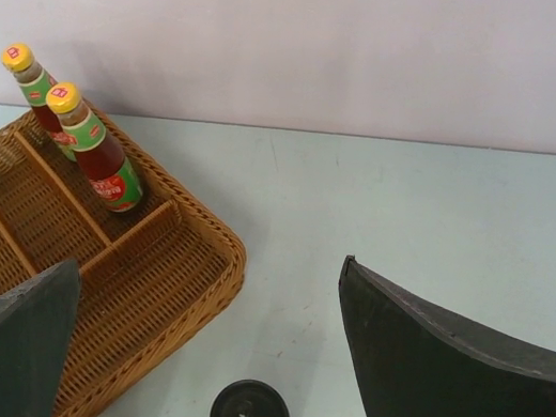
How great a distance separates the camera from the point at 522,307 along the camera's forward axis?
50.6cm

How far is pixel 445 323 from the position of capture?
0.324ft

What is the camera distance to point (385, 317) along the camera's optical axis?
4.53 inches

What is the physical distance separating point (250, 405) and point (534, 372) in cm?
31.2

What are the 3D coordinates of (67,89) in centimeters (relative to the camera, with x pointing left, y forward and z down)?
(20.4, 42.6, -11.7)

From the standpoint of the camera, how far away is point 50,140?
2.125 ft

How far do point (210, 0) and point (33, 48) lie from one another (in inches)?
11.21

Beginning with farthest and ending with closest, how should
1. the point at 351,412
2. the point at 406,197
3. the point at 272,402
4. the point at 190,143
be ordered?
the point at 190,143 → the point at 406,197 → the point at 351,412 → the point at 272,402

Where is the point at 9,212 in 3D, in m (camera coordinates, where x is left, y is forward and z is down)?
(0.364, 0.579, 0.004)

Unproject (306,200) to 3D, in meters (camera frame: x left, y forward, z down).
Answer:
(-0.033, 0.586, -0.010)

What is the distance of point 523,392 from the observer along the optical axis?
0.068m

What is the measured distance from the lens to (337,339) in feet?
1.605

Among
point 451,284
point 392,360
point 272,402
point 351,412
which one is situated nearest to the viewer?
point 392,360

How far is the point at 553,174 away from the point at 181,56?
18.60 inches

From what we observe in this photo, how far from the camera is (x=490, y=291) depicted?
515 millimetres

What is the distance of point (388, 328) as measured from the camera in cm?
11.3

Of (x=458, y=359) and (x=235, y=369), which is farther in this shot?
(x=235, y=369)

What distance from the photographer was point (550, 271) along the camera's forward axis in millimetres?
527

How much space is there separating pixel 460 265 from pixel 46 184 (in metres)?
0.531

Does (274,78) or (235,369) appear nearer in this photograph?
(235,369)

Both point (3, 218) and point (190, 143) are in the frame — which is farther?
point (190, 143)

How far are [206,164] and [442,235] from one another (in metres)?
0.304

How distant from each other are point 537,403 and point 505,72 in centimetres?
53.5
